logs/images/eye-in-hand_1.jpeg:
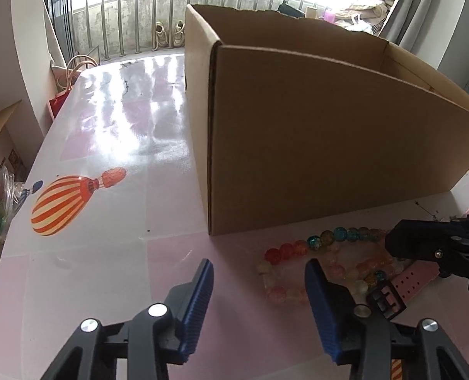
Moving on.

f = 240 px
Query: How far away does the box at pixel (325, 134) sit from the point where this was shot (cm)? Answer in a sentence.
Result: From the viewpoint of this photo, the box at pixel (325, 134) is 10.2 cm away.
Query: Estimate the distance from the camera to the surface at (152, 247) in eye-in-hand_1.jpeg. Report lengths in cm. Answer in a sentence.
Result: The depth at the surface at (152, 247) in eye-in-hand_1.jpeg is 14.5 cm.
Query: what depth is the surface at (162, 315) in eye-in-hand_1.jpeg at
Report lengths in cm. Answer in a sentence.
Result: The surface at (162, 315) in eye-in-hand_1.jpeg is at a depth of 7.1 cm.
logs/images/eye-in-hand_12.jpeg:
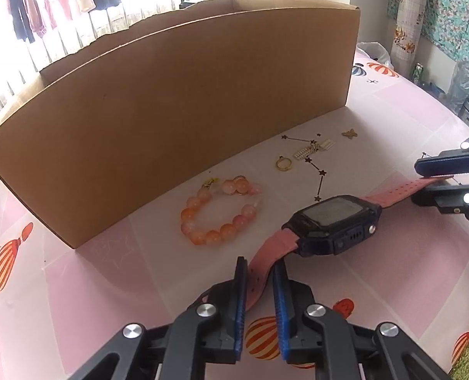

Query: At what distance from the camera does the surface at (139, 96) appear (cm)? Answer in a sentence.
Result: The camera sees the surface at (139, 96) at a depth of 12.0 cm.
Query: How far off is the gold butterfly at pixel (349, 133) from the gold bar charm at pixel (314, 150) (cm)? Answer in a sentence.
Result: Measured point to point, the gold bar charm at pixel (314, 150) and the gold butterfly at pixel (349, 133) are 4.7 cm apart.
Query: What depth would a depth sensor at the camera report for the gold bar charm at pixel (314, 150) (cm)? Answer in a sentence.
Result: The camera's distance to the gold bar charm at pixel (314, 150) comes out to 19.1 cm.
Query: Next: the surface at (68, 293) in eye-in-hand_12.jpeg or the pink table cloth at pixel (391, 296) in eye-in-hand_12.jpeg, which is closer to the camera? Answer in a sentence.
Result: Checking the surface at (68, 293) in eye-in-hand_12.jpeg against the pink table cloth at pixel (391, 296) in eye-in-hand_12.jpeg, the one with less depth is the pink table cloth at pixel (391, 296) in eye-in-hand_12.jpeg.
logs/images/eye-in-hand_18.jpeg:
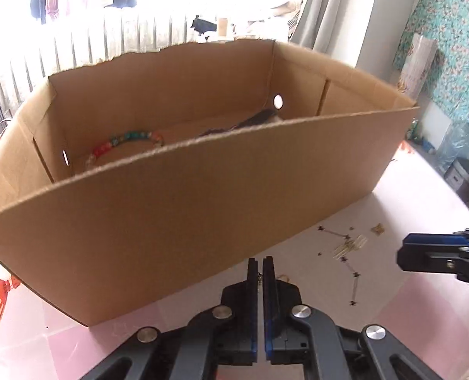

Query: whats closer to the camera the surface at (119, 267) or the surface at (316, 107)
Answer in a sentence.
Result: In the comparison between the surface at (119, 267) and the surface at (316, 107), the closer to the camera is the surface at (119, 267).
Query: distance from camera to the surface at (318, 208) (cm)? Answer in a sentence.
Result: The camera is separated from the surface at (318, 208) by 17.4 cm.
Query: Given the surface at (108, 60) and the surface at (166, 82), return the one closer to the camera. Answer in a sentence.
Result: Weighing the surface at (108, 60) against the surface at (166, 82) for camera distance, the nearer is the surface at (108, 60).
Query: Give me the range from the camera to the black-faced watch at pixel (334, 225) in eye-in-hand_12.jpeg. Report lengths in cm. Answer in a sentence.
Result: The estimated depth of the black-faced watch at pixel (334, 225) in eye-in-hand_12.jpeg from the camera is 10.6 cm.
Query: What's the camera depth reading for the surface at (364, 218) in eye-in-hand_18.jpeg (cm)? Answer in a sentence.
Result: The z-distance from the camera to the surface at (364, 218) in eye-in-hand_18.jpeg is 20.7 cm.
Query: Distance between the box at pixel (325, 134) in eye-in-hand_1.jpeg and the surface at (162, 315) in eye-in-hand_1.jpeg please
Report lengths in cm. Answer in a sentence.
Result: The distance of the box at pixel (325, 134) in eye-in-hand_1.jpeg from the surface at (162, 315) in eye-in-hand_1.jpeg is about 10.0 cm.
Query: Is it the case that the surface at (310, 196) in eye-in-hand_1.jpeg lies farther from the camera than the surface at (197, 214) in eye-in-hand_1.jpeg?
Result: no
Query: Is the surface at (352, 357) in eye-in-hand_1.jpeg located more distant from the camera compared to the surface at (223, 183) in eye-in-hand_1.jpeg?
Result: no
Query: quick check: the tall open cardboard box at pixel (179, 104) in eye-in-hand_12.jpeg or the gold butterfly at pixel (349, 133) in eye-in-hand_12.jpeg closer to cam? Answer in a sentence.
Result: The nearer to the camera, of the tall open cardboard box at pixel (179, 104) in eye-in-hand_12.jpeg and the gold butterfly at pixel (349, 133) in eye-in-hand_12.jpeg, is the tall open cardboard box.
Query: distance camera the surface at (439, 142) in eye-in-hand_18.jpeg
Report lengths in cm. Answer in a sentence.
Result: Measured from the camera, the surface at (439, 142) in eye-in-hand_18.jpeg is 126.0 cm away.
